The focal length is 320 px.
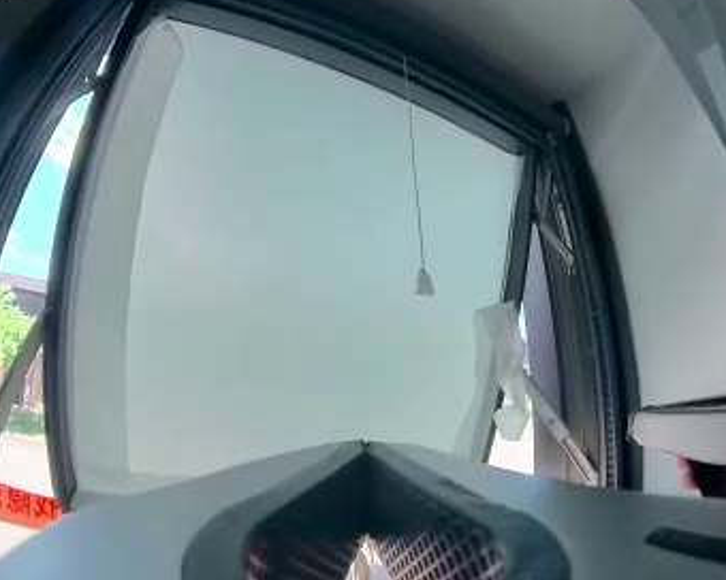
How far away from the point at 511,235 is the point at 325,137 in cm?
45.2

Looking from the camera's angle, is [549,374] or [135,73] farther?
[549,374]

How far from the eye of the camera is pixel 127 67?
13.05 inches

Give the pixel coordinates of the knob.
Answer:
(423, 282)

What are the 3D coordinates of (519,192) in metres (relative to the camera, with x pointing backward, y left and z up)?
(-0.666, -0.355, 0.218)

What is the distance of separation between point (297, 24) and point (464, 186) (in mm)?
426

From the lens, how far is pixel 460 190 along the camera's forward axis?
0.62 meters

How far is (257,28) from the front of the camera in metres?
0.40

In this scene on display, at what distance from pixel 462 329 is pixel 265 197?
449mm

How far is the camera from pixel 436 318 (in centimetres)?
61.1

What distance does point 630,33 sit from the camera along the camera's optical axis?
40.5 centimetres

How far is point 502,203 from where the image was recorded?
2.195 feet

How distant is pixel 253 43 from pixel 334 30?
5.70 inches

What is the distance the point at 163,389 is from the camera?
0.42 metres

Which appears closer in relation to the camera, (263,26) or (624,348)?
(263,26)

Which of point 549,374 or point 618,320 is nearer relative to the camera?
point 618,320

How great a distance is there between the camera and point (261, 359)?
48.1cm

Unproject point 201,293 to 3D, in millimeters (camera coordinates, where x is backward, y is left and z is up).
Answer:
(-438, 232, -6)
